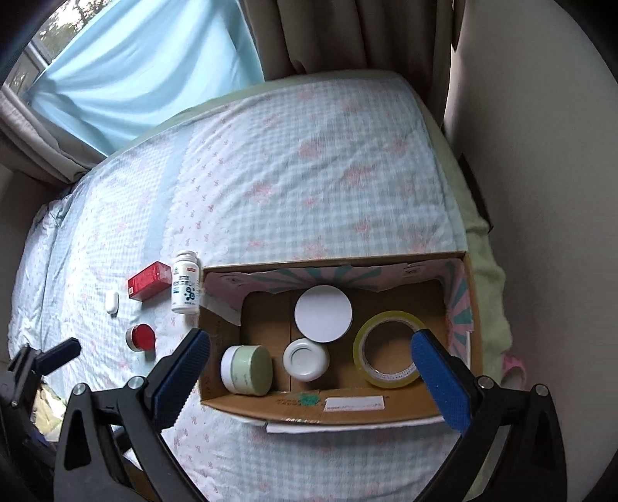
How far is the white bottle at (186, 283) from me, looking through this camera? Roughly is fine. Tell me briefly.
In this image, the depth of the white bottle at (186, 283) is roughly 35 cm.

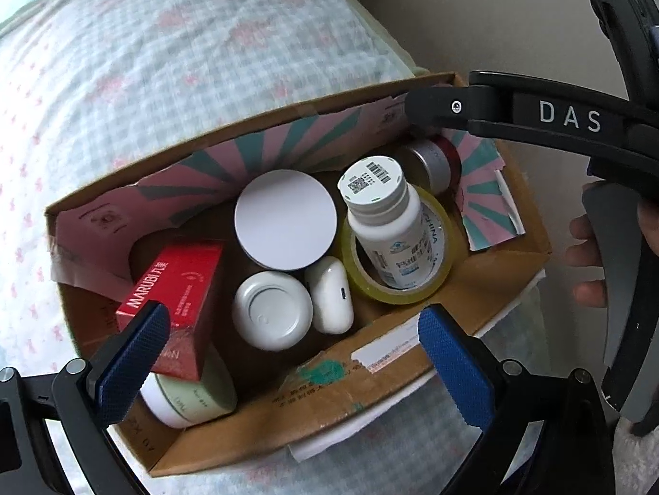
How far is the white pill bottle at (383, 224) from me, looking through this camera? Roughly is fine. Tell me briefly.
In this image, the depth of the white pill bottle at (383, 224) is roughly 17 cm.

